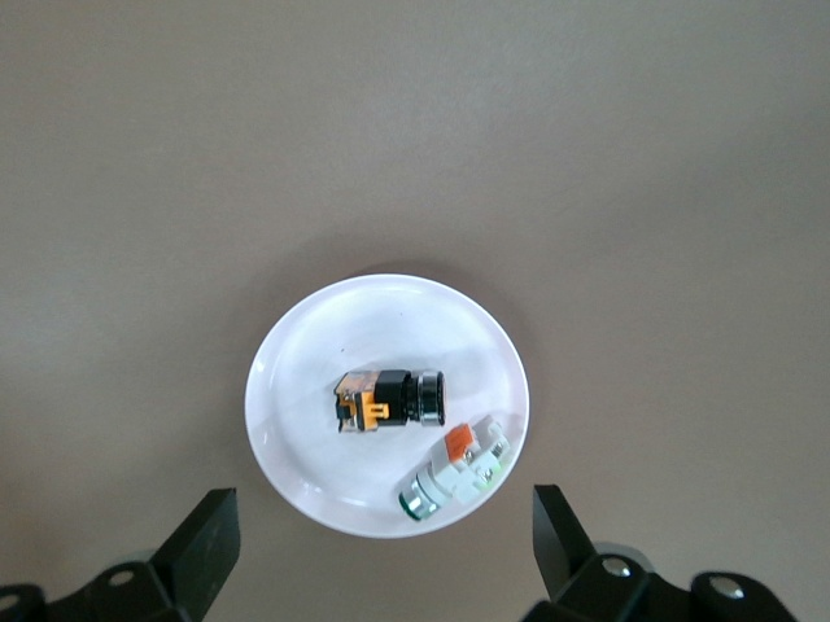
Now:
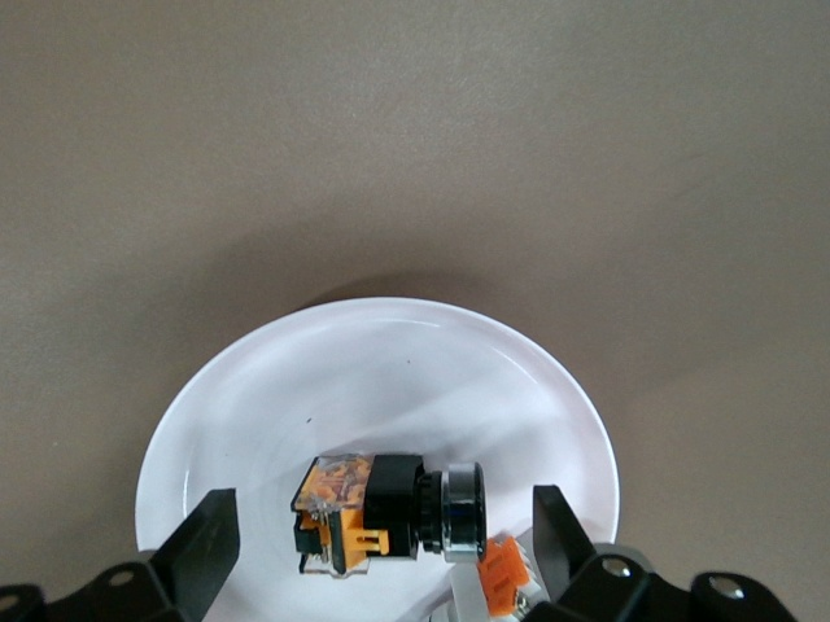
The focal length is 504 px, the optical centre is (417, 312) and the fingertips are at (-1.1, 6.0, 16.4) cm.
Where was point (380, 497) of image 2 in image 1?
[383, 386]
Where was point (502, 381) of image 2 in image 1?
[458, 327]
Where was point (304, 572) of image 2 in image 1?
[341, 431]
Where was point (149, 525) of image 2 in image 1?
[254, 410]
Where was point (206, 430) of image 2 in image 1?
[284, 356]
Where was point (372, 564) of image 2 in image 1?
[380, 425]
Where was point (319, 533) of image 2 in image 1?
[349, 408]
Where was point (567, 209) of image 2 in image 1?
[493, 222]
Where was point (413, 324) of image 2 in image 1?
[404, 291]
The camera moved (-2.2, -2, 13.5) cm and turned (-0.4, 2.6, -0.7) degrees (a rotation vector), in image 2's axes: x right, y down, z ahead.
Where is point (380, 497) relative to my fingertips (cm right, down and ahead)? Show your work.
Same point in image 1: (383, 386)
Lens distortion: small
Without the rotation = (383, 386) rotated by (0.4, -2.6, 0.7) degrees = (359, 382)
Disparity in y = 382 - 497 = -115 px
Pixels from centre = 382 - 312 = 70 px
Depth = (focal length * move down - pixels from centre * move ahead) / disparity = (504 * (-2) - 70 * 13.5) / (-115) = (-1008 - 945) / (-115) = -1953 / (-115) = 17.0 cm
Right of the camera = (x - centre x) * depth / focal length = (380 - 417) * 17.0 / 504 = -1.2 cm
Down from the camera = (y - centre y) * depth / focal length = (497 - 312) * 17.0 / 504 = 6.2 cm
Offset = (right, down, depth) - fingertips = (-1.2, 6.2, 17.0) - (-1.1, 6.0, 16.4) = (-0.1, 0.2, 0.6) cm
Between the fingers? maybe
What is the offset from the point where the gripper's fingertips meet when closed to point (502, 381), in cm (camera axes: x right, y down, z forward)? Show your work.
Same point in image 1: (458, 327)
Lens distortion: small
Without the rotation = (458, 327) rotated by (0.4, -2.6, 0.7) degrees = (435, 324)
Disparity in x = 435 - 502 = -67 px
Pixels from centre = 435 - 417 = 18 px
Depth = (focal length * move right - pixels from centre * move ahead) / disparity = (504 * (-2.2) - 18 * 13.5) / (-67) = (-1108.8 - 243) / (-67) = -1351.8 / (-67) = 20.2 cm
Right of the camera = (x - centre x) * depth / focal length = (502 - 417) * 20.2 / 504 = 3.4 cm
Down from the camera = (y - centre y) * depth / focal length = (381 - 312) * 20.2 / 504 = 2.8 cm
Offset = (right, down, depth) - fingertips = (3.4, 2.8, 20.2) - (-1.1, 6.0, 16.4) = (4.5, -3.2, 3.8) cm
Between the fingers? no
